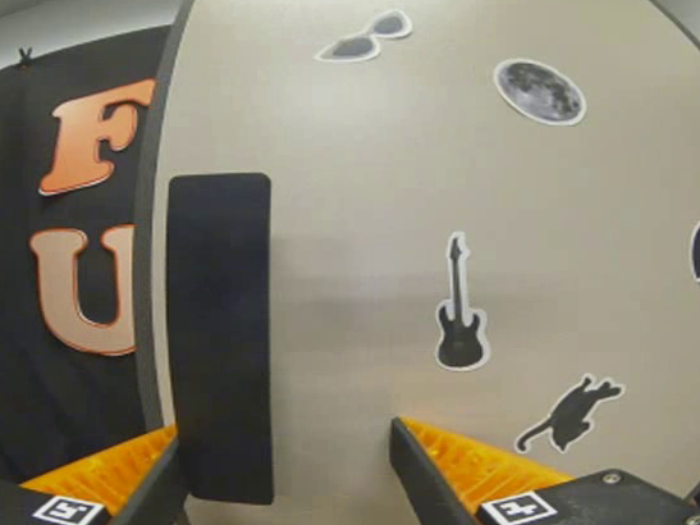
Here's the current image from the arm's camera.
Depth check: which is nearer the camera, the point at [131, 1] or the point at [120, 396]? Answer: the point at [120, 396]
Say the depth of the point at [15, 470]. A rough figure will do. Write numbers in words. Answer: fifty-six centimetres
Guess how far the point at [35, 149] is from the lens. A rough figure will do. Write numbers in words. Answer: seventy-two centimetres
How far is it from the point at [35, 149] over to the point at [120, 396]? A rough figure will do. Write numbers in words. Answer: seventy centimetres
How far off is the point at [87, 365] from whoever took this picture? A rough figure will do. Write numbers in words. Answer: seventy-four centimetres
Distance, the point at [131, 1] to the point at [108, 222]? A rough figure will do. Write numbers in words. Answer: eighty-nine centimetres
